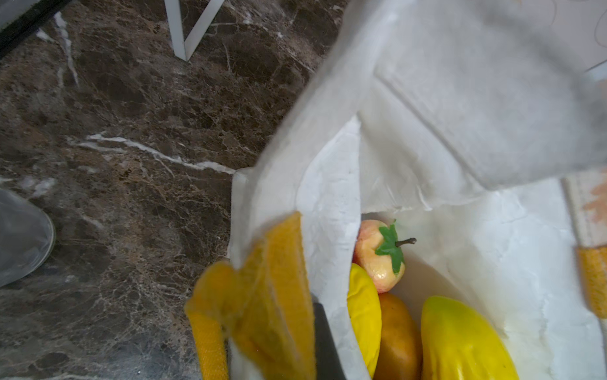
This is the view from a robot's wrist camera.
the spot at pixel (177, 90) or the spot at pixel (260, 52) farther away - the spot at pixel (260, 52)
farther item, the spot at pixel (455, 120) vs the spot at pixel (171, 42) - the spot at pixel (171, 42)
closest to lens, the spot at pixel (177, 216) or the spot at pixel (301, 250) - the spot at pixel (301, 250)
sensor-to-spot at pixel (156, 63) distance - 22.9 centimeters
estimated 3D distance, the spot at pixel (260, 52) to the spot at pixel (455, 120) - 27.9 centimeters
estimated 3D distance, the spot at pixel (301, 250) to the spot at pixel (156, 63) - 25.8 centimeters
